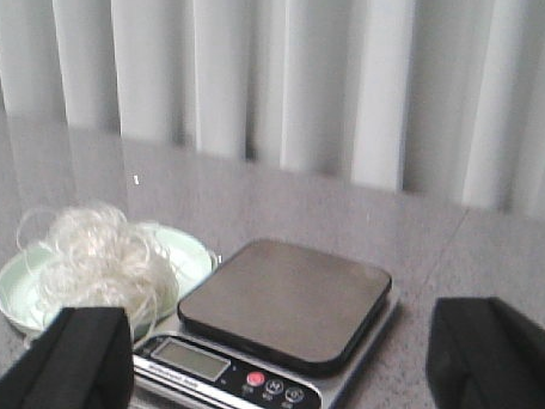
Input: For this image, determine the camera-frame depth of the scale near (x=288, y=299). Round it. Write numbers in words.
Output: Forty-seven centimetres
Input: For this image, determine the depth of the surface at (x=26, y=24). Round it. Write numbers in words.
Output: One hundred one centimetres
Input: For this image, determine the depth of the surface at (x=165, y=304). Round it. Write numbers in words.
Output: Forty-seven centimetres
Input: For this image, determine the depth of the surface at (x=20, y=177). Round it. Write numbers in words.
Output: Seventy-seven centimetres
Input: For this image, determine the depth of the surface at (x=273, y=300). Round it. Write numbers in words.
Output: Forty-seven centimetres
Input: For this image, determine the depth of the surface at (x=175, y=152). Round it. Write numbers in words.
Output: Eighty-six centimetres
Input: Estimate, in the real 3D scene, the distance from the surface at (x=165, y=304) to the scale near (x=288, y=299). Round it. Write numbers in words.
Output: Ten centimetres
